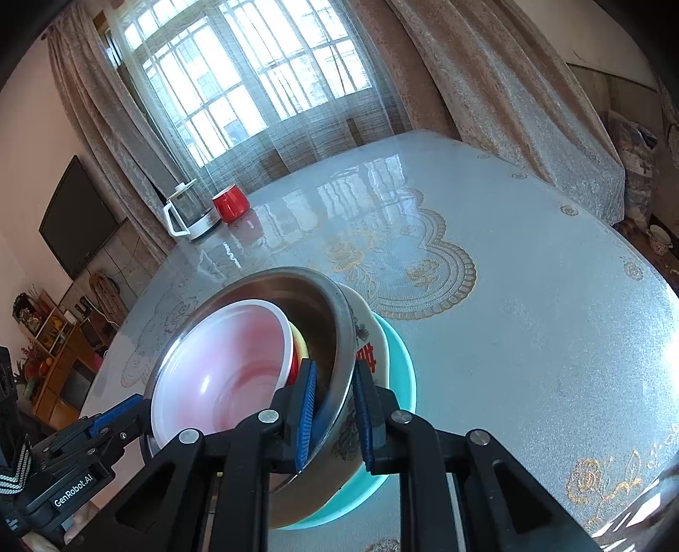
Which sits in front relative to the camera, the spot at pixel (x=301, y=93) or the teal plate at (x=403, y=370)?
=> teal plate at (x=403, y=370)
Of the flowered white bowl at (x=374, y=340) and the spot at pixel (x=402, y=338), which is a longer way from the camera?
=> spot at pixel (x=402, y=338)
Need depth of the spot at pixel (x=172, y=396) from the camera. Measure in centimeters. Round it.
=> 15
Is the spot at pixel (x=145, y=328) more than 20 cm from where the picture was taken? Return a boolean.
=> True
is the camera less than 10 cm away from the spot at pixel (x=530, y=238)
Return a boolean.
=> False
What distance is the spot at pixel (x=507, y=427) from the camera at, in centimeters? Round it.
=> 12
